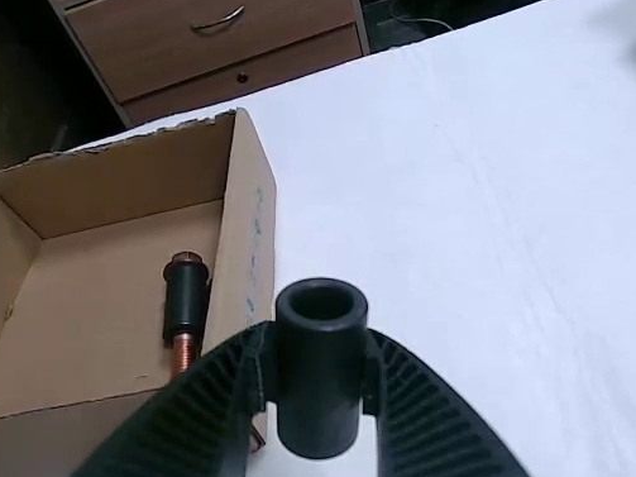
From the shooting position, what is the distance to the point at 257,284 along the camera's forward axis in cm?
23.0

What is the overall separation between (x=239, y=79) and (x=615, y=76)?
2.437 feet

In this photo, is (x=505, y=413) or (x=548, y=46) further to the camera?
(x=548, y=46)

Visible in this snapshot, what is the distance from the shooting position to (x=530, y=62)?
1.006 feet

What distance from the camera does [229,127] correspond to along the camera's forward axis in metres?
0.27

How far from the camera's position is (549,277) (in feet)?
0.72

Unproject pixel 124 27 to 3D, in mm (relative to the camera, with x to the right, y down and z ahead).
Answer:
(-284, -310, 855)

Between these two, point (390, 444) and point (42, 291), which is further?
point (42, 291)

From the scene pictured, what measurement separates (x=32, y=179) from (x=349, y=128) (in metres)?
0.16

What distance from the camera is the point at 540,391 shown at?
0.631 ft

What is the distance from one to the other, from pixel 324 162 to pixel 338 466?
0.517ft

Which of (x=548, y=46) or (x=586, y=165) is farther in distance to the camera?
(x=548, y=46)

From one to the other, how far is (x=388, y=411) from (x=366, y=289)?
140 mm

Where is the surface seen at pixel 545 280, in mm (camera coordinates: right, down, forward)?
(87, 16, 219)

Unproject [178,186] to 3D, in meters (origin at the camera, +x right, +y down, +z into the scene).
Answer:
(-0.070, -0.026, 0.289)

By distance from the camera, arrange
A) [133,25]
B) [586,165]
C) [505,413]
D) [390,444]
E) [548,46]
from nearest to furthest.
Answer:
[390,444] < [505,413] < [586,165] < [548,46] < [133,25]

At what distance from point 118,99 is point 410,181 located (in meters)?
0.78

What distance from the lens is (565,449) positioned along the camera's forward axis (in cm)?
17.9

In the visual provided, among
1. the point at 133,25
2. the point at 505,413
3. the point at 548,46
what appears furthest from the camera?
the point at 133,25

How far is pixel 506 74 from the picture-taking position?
1.003 feet

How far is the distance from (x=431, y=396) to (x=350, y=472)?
10.2 cm

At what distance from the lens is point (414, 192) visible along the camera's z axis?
268 millimetres

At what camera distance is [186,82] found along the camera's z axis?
93.6cm
